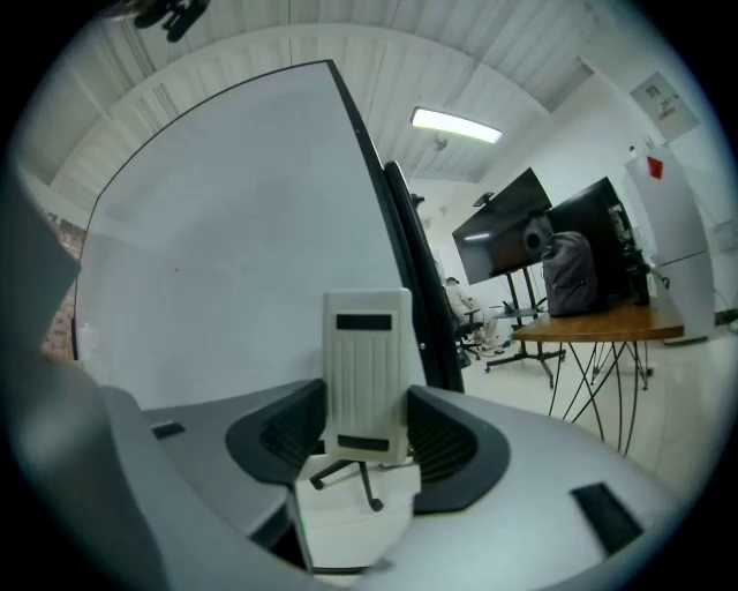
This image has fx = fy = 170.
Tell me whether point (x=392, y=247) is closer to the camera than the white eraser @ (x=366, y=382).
No.

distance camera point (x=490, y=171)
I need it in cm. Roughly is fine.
Approximately 223 cm.

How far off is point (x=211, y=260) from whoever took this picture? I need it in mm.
Approximately 185 mm.

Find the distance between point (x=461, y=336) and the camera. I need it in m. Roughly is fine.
Approximately 2.35 m.

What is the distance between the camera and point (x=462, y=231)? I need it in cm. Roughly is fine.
Approximately 193 cm.

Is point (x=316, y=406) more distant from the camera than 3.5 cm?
Yes.

